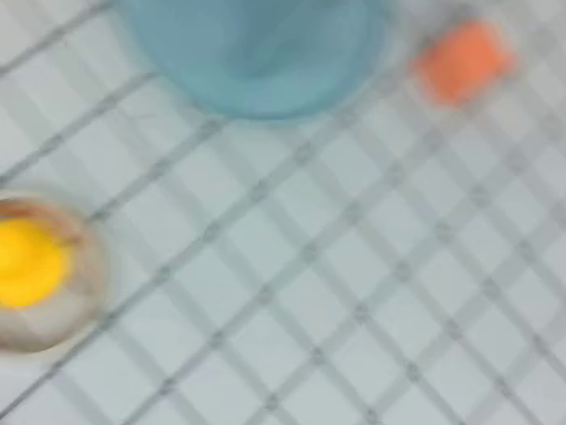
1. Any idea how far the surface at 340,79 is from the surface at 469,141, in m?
0.101
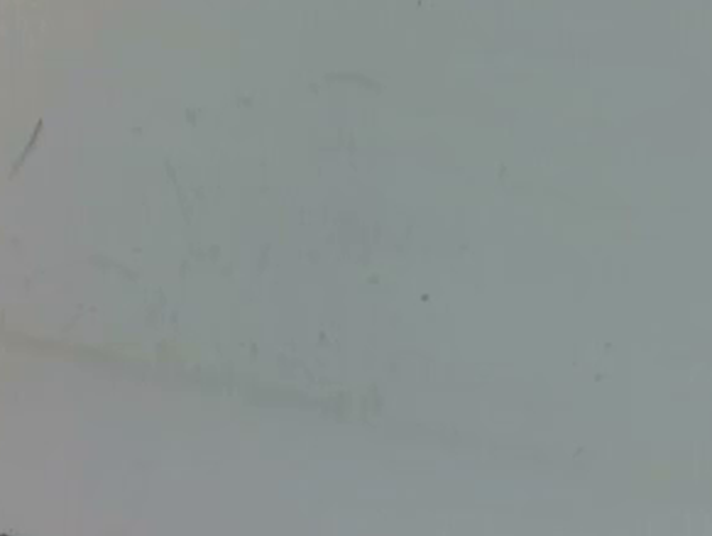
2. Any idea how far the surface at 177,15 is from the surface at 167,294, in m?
0.121
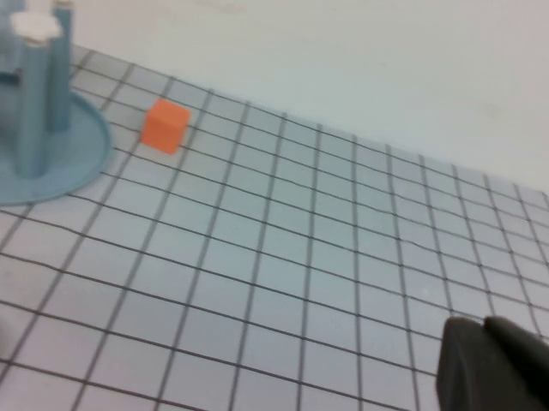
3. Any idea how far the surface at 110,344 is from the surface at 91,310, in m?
0.031
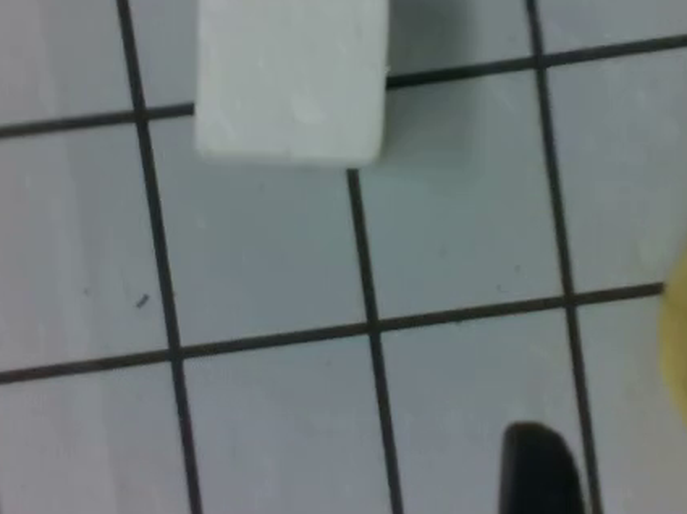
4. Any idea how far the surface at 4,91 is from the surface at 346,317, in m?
0.086
